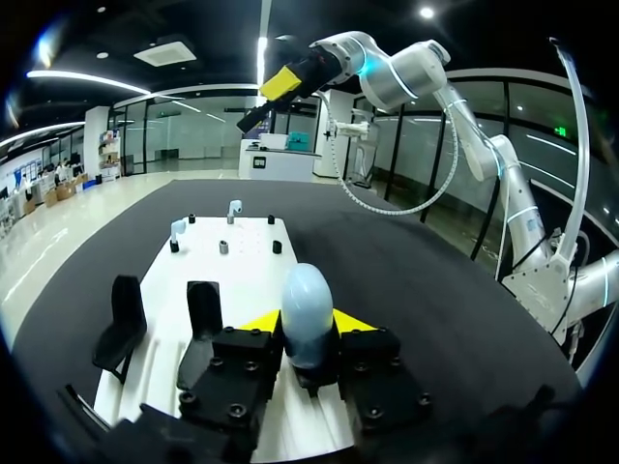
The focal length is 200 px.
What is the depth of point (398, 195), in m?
2.86
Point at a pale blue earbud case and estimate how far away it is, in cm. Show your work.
Position in the image: (306, 295)
Endpoints: (280, 316), (333, 316)
Size in the image = 333 - 280 = 53 px
Real size ≈ 2.4 cm
Distance = focal length × real size / size in the image = 200 × 2.4 / 53 = 9.1 cm
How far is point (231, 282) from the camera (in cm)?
16.9
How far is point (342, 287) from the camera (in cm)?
19.1
